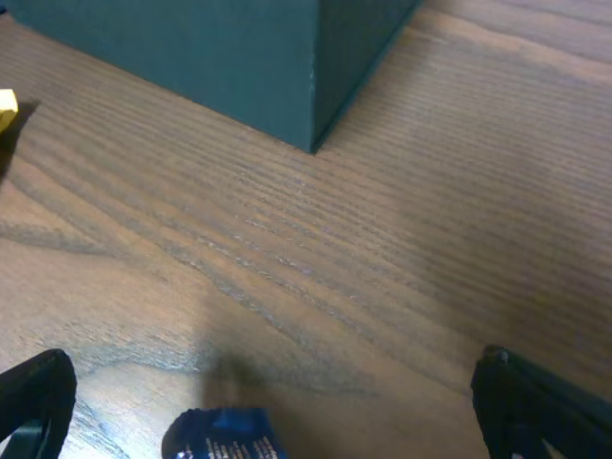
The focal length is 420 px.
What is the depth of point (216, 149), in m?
0.192
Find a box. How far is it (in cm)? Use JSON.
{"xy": [269, 59], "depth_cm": 15.0}
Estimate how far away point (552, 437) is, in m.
0.068
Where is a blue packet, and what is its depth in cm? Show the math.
Location: (225, 432)
Edge pixels: (166, 433), (273, 433)
Span in pixels = 273 - 166 = 107 px
Real span ≈ 3.1 cm
Depth = focal length × real span / span in pixels = 420 × 3.1 / 107 = 12.2 cm
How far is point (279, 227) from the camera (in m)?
0.171
